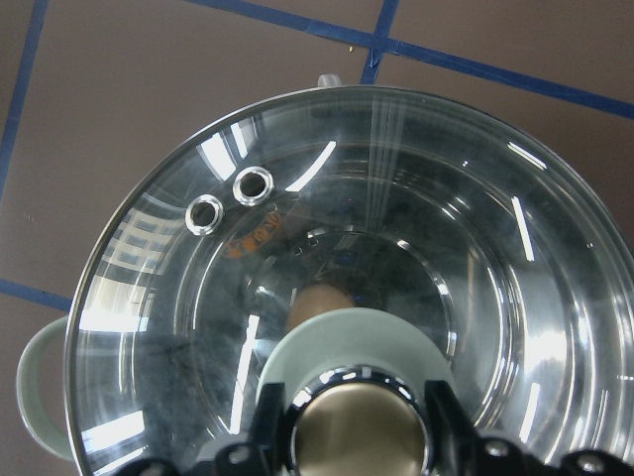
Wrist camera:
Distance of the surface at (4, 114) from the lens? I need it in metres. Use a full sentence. The surface at (4, 114) appears at a camera distance of 0.331 m.
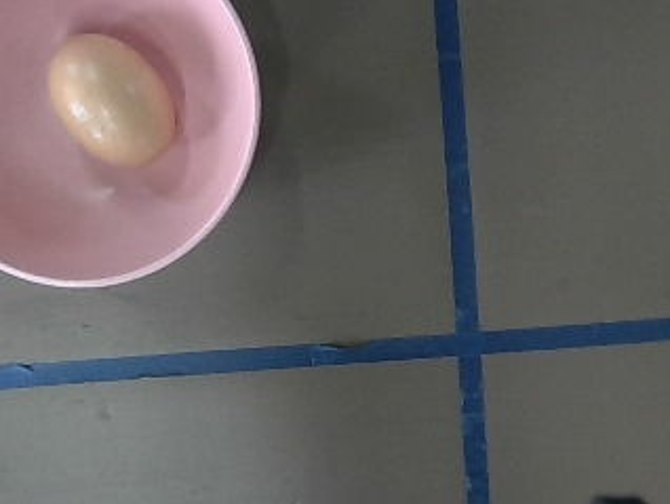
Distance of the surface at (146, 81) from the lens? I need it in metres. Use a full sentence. The surface at (146, 81) appears at a camera distance of 0.388 m.
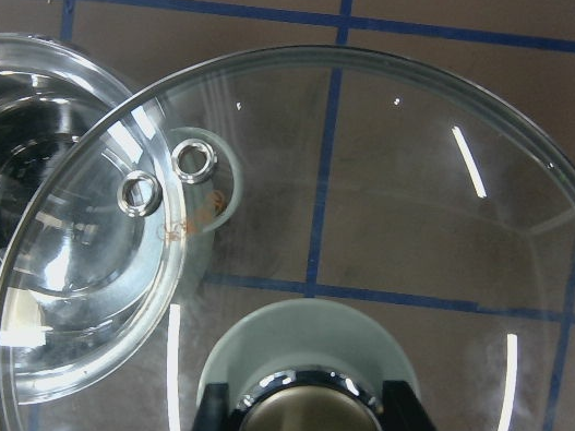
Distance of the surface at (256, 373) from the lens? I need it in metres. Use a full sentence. The surface at (256, 373) appears at a camera distance of 0.145 m.
